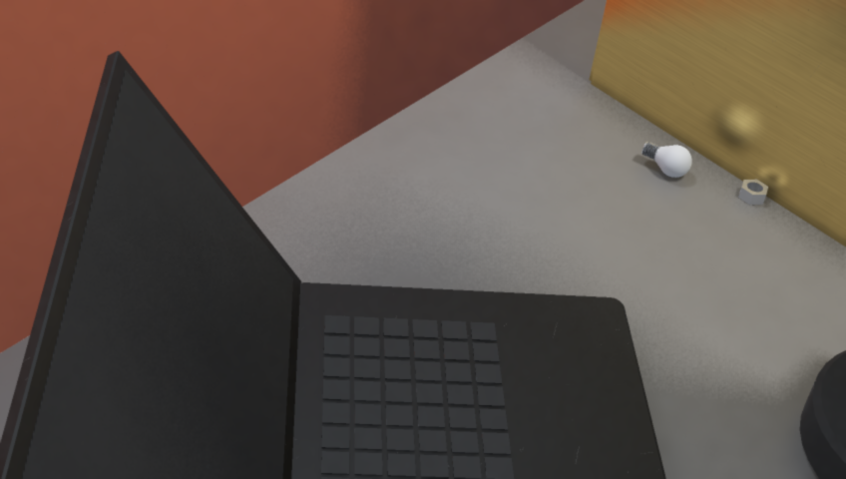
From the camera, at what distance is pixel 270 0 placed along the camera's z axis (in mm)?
1174

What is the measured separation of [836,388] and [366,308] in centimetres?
30.0

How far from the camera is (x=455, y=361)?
798 mm

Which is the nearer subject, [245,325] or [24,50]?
[245,325]

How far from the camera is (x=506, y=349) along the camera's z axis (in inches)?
31.93

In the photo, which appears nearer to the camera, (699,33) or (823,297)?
(823,297)

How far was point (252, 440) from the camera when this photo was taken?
686 mm

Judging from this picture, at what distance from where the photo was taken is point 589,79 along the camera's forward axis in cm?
109.6

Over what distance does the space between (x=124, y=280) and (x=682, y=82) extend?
21.51 inches

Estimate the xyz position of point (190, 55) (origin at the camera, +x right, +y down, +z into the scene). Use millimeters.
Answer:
(-206, -163, 1120)

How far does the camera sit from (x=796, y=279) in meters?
0.916

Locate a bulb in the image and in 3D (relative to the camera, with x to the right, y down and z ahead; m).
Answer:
(669,159), at (0.192, -0.062, 0.982)

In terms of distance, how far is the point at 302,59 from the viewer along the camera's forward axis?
1.259 meters

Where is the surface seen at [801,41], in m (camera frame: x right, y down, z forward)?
(0.274, -0.143, 0.915)

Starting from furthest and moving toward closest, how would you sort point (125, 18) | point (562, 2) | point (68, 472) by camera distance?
point (562, 2)
point (125, 18)
point (68, 472)

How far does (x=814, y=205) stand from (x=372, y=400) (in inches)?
15.79

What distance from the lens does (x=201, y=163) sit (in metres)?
0.767

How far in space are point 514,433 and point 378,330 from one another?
11.5cm
